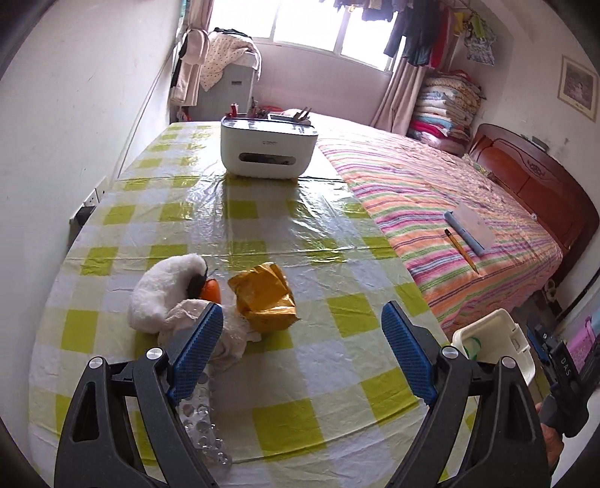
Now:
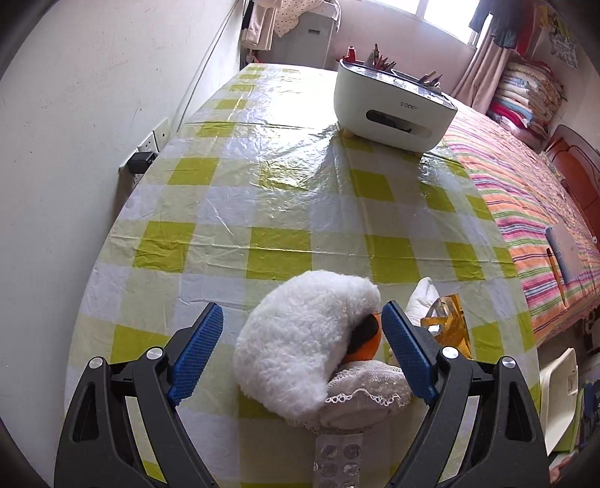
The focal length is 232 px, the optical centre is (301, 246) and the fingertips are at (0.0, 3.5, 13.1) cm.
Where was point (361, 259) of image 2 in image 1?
[222, 258]
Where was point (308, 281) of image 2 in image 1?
[165, 260]
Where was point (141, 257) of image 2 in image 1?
[85, 269]
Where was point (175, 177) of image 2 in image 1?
[107, 219]
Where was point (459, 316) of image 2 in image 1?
[275, 276]
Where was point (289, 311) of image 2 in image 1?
[150, 273]
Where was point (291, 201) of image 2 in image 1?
[179, 228]
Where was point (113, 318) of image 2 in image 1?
[66, 306]
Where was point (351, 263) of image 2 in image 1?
[214, 260]
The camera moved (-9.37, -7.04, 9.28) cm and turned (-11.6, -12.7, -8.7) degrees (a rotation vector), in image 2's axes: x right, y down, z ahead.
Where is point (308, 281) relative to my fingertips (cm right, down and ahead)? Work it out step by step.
In image 1: (165, 260)
Lens distortion: significant, but it mostly cancels in the depth
Without the rotation = (165, 260) rotated by (11.6, 12.7, 8.7) degrees = (228, 198)
Shift in y = 198 − 281 = -83 px
Pixels from centre = 198 − 246 = -48 px
Depth = (focal length × move down − pixels from centre × move ahead) ÷ shift = (232 × (-7.04) − (-48) × 9.28) ÷ (-83) = (-1633.28 − (-445.44)) ÷ (-83) = -1187.84 ÷ (-83) = 14.3 cm
Right of the camera = (x − centre x) × depth ÷ focal length = (308 − 301) × 14.3 ÷ 232 = 0.4 cm
Down from the camera = (y − centre y) × depth ÷ focal length = (281 − 246) × 14.3 ÷ 232 = 2.2 cm
From the fingertips = (right, down, depth) − fingertips = (0.4, 2.2, 14.3) − (0.0, 3.5, 13.1) = (0.4, -1.3, 1.2) cm
Between the fingers? maybe
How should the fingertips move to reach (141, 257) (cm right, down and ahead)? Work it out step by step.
In image 1: (85, 269)
Lens distortion: too large to triangulate
Depth ≈ 18.1 cm
Right of the camera ≈ -15.2 cm
Down from the camera ≈ 1.1 cm
From the fingertips = (right, down, depth) − fingertips = (-15.2, 1.1, 18.1) − (0.0, 3.5, 13.1) = (-15.2, -2.4, 5.0) cm
Between the fingers? no
